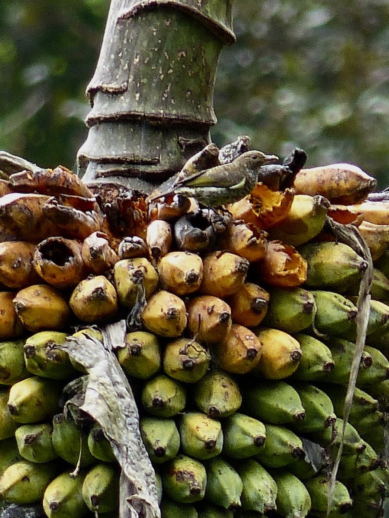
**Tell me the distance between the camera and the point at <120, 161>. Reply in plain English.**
The distance from the camera to the point at <120, 161> is 1.095 m.

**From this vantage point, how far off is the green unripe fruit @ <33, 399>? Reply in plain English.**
As far as I can tell, the green unripe fruit @ <33, 399> is 0.954 m from the camera.

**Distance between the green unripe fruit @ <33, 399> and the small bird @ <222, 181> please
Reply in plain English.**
The small bird @ <222, 181> lies at a distance from the green unripe fruit @ <33, 399> of about 0.249 m.

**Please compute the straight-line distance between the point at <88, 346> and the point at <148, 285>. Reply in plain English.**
As the crow flies, the point at <88, 346> to the point at <148, 285> is 0.077 m.

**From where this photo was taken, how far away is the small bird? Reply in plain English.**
The camera is separated from the small bird by 0.999 m.

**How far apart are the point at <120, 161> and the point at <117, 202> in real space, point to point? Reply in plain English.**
A straight line from the point at <120, 161> to the point at <117, 202> would be 0.067 m long.

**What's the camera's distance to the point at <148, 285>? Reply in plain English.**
The photo places the point at <148, 285> at a depth of 0.972 m.

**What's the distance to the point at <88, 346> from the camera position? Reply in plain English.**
From the lens, the point at <88, 346> is about 0.940 m away.

